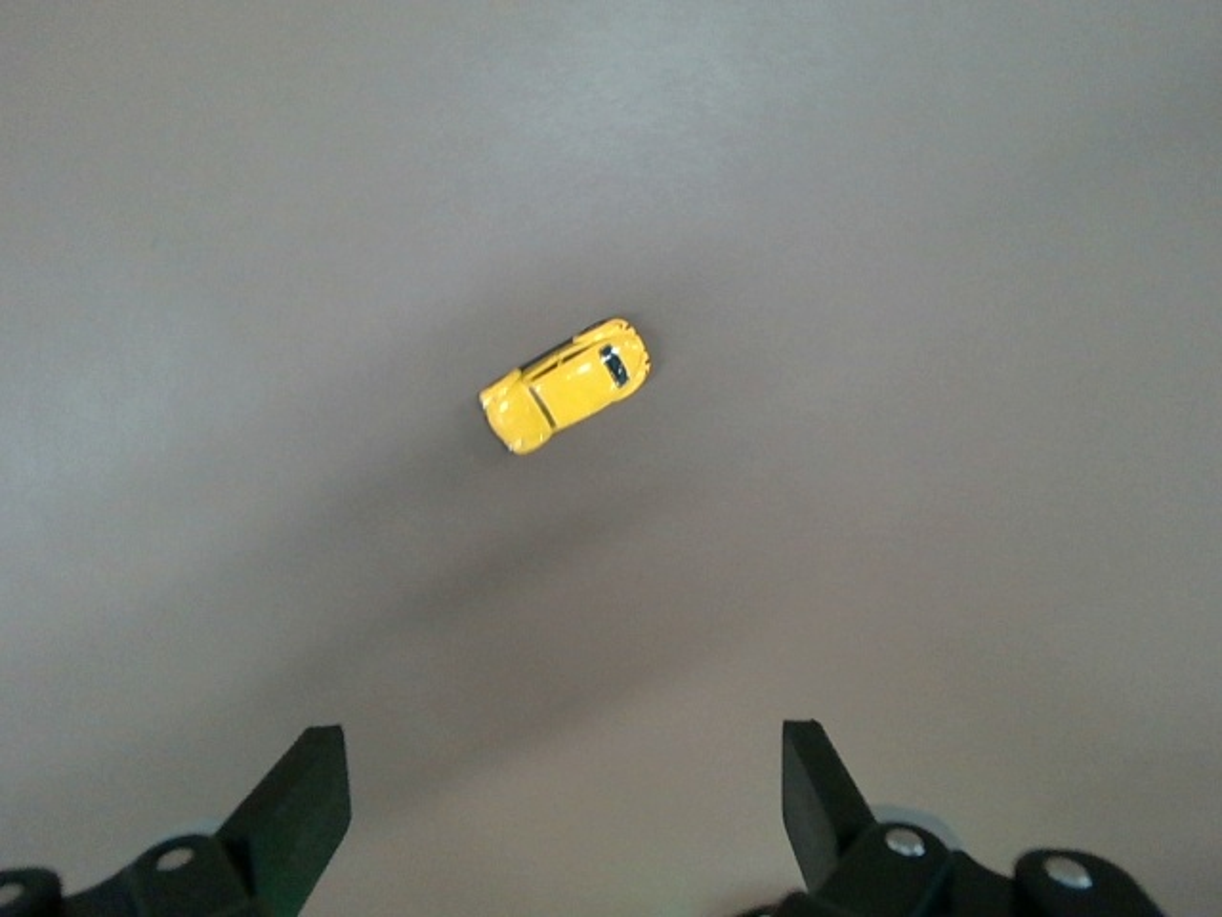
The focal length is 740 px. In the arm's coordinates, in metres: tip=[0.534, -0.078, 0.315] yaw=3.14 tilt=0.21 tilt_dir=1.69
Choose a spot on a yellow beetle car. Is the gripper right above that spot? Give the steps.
Yellow beetle car: at (592, 371)
Spot straight below the gripper: (578, 406)
Gap right in the image ~ 0.009 m
Gap up in the image ~ 0.020 m
Image right, in the arm's axes = (cos(yaw), sin(yaw)) = (cos(3.14), sin(3.14)) = (-1.000, 0.002)
Image up, in the arm's axes = (-sin(yaw), cos(yaw)) = (-0.002, -1.000)
Move = gap right * image right + gap up * image up = 0.009 * (-1.000, 0.002) + 0.020 * (-0.002, -1.000) = (-0.009, -0.020) m
Goal = tip + move = (0.534, -0.078) + (-0.009, -0.020) = (0.525, -0.098) m
Length of the move = sqrt((-0.009)**2 + (-0.020)**2) = 0.022 m
Lined up (within 0.02 m)? 0.022 >= 0.02, so no
